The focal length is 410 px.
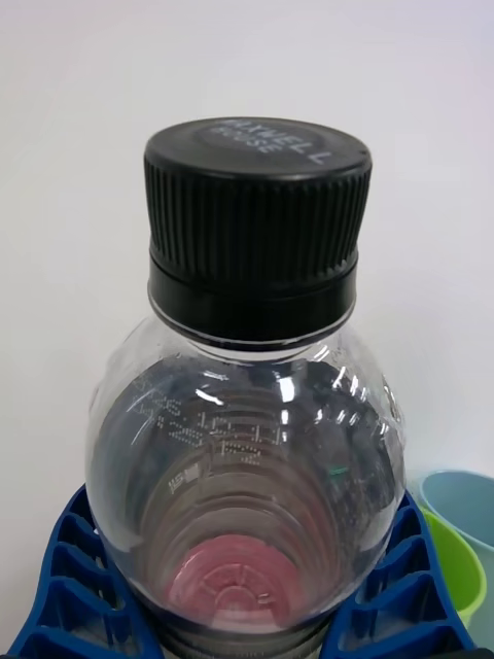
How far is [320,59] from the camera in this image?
364 millimetres

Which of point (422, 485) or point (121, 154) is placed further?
point (422, 485)

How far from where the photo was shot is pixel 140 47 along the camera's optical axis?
335mm

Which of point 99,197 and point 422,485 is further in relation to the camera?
point 422,485

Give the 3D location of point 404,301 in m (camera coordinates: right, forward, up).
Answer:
(0.170, 0.431, 0.033)

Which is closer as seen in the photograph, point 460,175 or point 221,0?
point 221,0

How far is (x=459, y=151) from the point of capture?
406mm

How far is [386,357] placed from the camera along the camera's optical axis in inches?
17.30

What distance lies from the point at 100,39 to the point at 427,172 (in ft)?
1.054

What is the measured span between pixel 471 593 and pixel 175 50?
51.3 centimetres

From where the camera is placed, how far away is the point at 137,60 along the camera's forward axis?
335 millimetres

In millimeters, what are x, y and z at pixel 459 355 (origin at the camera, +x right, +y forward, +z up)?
(256, 482, -29)

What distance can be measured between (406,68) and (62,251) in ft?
1.175

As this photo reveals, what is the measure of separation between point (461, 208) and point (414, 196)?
0.061m

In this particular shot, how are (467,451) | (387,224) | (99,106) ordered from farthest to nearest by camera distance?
(467,451)
(387,224)
(99,106)

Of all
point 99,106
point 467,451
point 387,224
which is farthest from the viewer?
point 467,451

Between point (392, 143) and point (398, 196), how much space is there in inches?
1.96

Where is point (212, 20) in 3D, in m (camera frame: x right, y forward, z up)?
(-0.028, 0.344, 0.268)

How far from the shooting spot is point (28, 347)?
1.102ft

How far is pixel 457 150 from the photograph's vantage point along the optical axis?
1.331 ft

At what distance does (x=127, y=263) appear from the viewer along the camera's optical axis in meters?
0.341

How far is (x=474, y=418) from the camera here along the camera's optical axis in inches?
20.61

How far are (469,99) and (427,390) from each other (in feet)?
1.019
